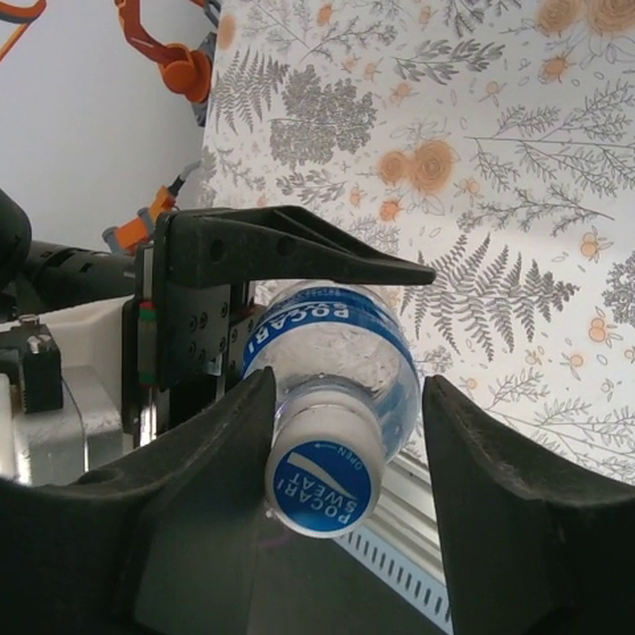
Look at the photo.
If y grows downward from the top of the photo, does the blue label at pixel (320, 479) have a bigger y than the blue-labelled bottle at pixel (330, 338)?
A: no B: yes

B

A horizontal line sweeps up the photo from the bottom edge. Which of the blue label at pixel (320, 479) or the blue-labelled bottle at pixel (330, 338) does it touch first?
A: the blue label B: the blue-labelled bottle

A

